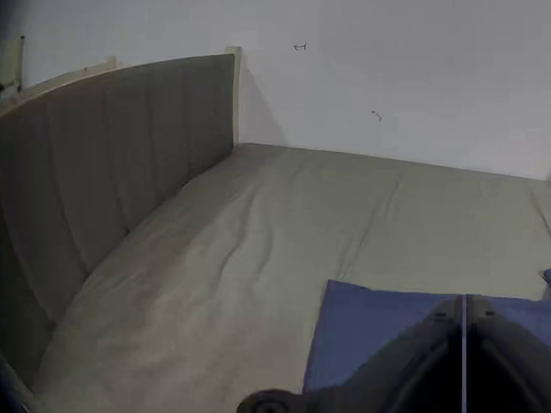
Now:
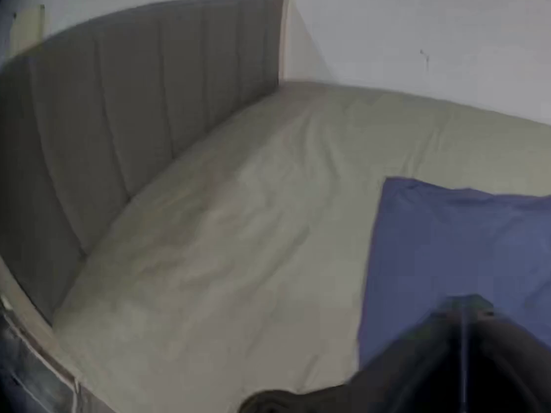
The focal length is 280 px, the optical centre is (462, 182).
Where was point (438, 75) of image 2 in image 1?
[391, 134]
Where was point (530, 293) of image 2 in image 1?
hidden
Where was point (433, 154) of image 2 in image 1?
[379, 228]
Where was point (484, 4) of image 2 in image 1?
[434, 57]
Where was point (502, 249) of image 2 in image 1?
hidden
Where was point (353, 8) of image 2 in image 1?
[302, 67]
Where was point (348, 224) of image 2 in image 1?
[286, 318]
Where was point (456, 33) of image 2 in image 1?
[407, 89]
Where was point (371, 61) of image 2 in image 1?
[322, 123]
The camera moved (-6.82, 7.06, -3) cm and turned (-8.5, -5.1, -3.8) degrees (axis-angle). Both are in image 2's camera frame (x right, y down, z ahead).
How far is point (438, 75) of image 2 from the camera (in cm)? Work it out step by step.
Same point in image 1: (391, 134)
Lens distortion: too large to triangulate
Depth ~ 106.9 cm
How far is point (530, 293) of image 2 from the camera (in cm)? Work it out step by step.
Same point in image 1: hidden, so can't triangulate
Depth ~ 39.6 cm
